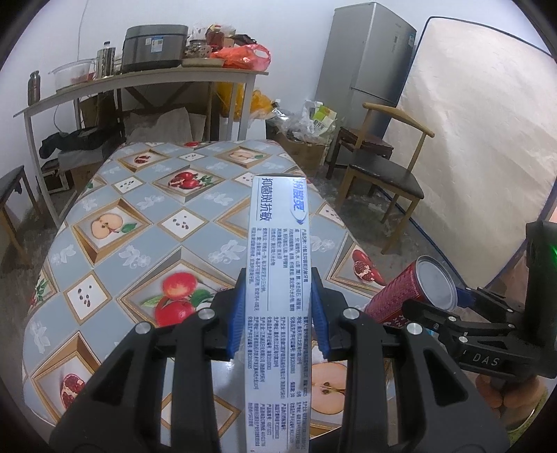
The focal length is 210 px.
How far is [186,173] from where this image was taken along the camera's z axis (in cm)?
47.0

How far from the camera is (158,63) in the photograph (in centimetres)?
53.4

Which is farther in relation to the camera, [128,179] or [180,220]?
[128,179]

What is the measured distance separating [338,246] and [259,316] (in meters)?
0.28

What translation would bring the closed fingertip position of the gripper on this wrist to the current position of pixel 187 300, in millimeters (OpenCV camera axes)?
(-115, 62, 106)

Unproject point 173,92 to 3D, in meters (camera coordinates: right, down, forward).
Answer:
(-0.820, -0.995, 1.273)

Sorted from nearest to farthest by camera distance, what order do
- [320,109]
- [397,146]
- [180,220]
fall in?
[180,220] → [397,146] → [320,109]

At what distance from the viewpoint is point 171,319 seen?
0.21 metres

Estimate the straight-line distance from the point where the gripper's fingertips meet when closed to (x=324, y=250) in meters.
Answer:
0.23

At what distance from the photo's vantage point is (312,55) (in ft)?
5.40

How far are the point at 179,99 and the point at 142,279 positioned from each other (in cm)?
159.8

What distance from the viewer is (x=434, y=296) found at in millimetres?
141

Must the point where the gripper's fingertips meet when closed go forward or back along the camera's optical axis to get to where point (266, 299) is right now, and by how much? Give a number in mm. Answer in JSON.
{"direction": "back", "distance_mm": 30}

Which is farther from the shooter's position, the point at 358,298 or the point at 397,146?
the point at 397,146

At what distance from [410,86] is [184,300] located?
201.5 centimetres

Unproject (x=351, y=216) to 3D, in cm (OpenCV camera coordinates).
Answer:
(45.3, -3.6, 131.5)

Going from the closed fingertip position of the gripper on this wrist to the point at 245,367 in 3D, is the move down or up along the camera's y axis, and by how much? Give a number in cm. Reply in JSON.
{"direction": "down", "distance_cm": 3.4}

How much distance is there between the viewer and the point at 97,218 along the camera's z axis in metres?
0.29

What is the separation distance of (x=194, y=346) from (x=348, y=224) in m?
1.28

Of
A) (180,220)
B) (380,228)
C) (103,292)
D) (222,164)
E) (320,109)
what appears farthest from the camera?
(320,109)

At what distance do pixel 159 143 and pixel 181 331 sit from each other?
2.387 feet

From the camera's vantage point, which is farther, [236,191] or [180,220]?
[236,191]

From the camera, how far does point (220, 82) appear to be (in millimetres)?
1428

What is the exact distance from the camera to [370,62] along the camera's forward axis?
4.120 feet

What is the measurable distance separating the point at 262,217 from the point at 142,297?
0.22m

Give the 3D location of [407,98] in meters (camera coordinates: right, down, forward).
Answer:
(1.064, -1.034, 1.336)

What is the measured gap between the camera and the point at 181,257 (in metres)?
0.28
